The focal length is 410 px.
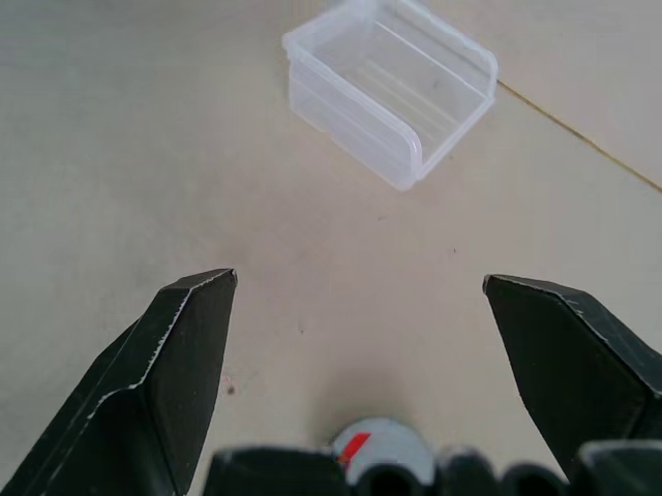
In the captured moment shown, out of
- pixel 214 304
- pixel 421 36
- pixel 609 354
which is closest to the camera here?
pixel 609 354

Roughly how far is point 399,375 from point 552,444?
0.11 metres

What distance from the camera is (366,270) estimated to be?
0.21 m

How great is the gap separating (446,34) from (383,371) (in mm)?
207

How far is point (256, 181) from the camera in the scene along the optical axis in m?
0.23

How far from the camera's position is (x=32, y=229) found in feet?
0.60

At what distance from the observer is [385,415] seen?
0.582 feet

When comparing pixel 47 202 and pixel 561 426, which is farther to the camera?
pixel 47 202

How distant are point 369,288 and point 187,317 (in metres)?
0.14

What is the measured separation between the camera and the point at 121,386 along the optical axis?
0.188ft

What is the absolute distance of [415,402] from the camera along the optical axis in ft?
0.59

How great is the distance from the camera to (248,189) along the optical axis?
0.22m

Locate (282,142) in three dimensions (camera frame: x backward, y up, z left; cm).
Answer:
(-24.2, 6.1, 2.6)

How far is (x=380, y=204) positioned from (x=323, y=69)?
3.13 inches

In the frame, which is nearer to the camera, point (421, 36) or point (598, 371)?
point (598, 371)

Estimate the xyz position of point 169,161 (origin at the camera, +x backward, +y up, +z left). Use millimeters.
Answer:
(-218, 45, 84)

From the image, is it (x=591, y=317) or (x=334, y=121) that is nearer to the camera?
(x=591, y=317)

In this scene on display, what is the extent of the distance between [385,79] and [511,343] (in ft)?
0.78

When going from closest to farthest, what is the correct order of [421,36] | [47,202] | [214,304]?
[214,304], [47,202], [421,36]

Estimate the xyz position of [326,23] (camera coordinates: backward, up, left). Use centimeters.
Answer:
(-23.5, 12.9, 0.0)

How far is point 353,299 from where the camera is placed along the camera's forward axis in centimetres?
20.3

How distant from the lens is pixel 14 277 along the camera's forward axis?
0.566 feet

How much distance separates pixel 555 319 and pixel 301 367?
127 millimetres
